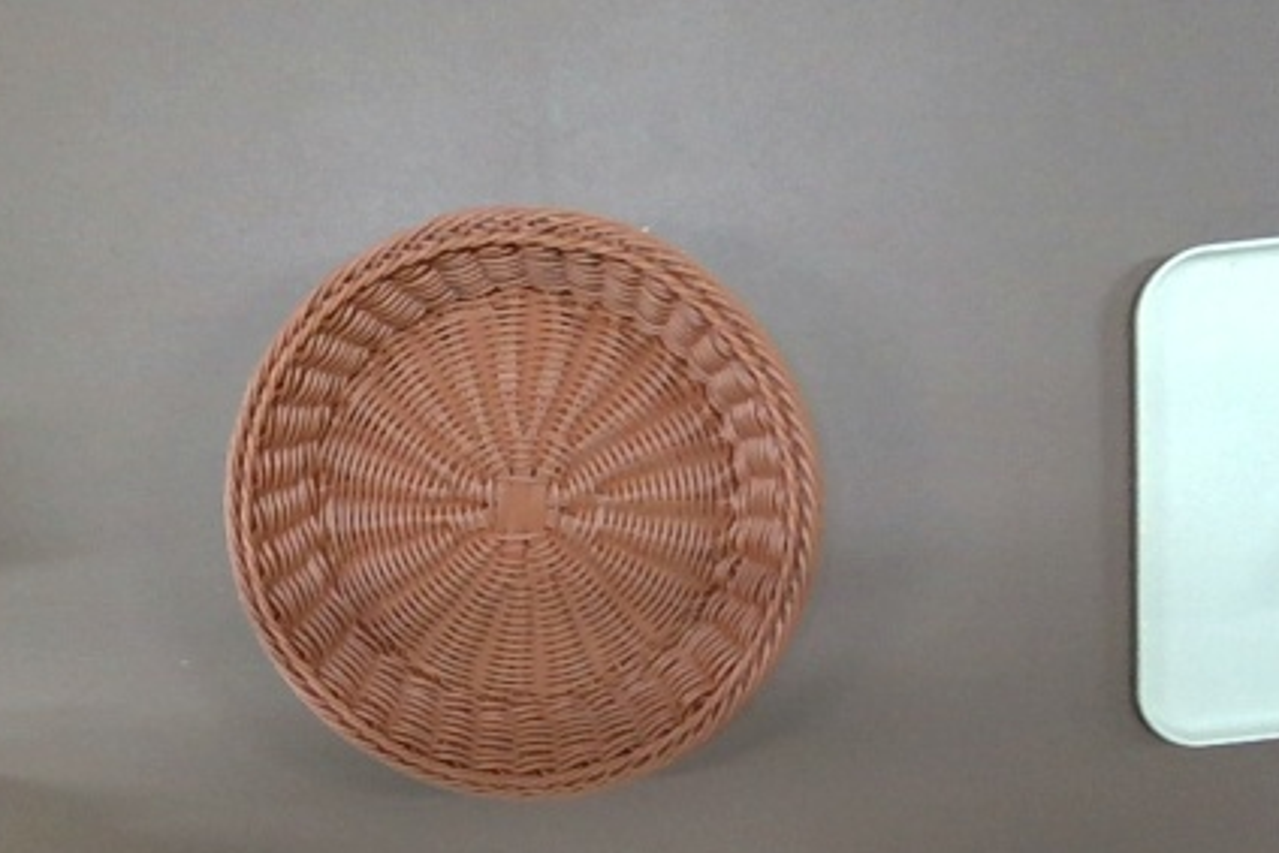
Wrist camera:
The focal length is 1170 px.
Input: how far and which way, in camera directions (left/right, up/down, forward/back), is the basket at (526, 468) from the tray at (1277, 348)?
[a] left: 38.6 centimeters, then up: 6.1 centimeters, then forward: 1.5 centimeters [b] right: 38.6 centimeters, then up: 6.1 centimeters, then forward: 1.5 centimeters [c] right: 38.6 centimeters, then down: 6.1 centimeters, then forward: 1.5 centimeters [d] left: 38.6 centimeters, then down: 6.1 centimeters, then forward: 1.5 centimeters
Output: d
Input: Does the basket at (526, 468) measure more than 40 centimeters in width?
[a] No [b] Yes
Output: a
